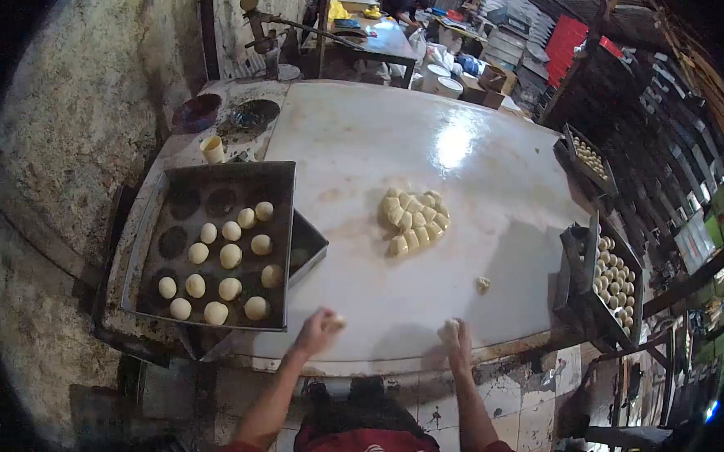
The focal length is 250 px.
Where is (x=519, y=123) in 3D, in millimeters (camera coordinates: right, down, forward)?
(923, -609, 1183)

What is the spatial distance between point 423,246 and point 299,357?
424mm

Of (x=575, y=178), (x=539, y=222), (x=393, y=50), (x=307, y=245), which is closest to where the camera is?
(x=307, y=245)

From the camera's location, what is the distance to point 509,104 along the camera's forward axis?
3362 mm

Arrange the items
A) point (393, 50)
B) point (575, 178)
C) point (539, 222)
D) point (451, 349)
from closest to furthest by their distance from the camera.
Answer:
point (451, 349) < point (539, 222) < point (575, 178) < point (393, 50)

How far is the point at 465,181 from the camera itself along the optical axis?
2.870 feet

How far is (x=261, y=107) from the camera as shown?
2.934 feet

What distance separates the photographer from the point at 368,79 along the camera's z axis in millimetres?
2207

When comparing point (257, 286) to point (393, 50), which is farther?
point (393, 50)

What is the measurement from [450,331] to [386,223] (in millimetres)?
337

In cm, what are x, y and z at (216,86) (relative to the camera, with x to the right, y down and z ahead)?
(-73.5, -70.6, 97.0)

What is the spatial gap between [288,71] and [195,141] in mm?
759

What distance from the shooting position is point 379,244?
663 millimetres

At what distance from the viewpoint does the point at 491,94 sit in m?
2.44

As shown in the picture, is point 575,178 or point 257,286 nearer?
point 257,286

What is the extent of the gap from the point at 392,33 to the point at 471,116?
6.327ft

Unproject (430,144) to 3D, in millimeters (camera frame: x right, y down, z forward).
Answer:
(267, -320, 931)

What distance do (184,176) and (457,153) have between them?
38.42 inches

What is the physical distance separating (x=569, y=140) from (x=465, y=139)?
0.74 m

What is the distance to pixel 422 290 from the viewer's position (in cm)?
60.8

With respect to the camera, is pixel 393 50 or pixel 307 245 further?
pixel 393 50

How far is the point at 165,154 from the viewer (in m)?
0.74

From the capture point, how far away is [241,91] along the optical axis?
3.190 ft
